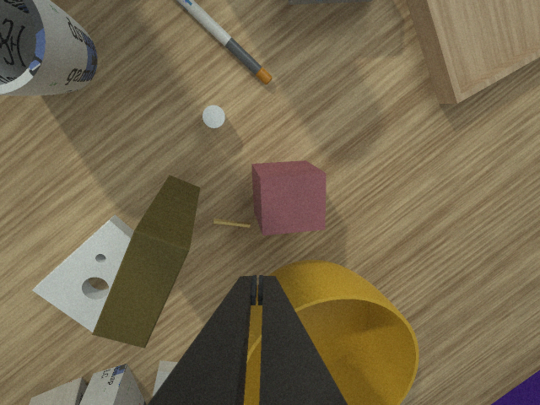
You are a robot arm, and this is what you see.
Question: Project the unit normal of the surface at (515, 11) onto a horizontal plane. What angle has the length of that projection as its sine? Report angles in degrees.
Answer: About 0 degrees.

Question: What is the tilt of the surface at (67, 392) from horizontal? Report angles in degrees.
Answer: About 90 degrees.

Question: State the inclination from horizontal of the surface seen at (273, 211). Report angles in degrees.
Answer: About 0 degrees.

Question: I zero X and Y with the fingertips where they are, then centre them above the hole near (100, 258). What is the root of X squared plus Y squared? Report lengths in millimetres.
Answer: About 117 mm.

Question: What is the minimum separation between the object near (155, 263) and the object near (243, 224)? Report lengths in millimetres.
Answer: About 20 mm.

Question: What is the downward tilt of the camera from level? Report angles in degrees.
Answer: About 71 degrees.

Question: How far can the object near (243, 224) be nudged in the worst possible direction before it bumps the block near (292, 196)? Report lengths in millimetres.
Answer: About 10 mm.

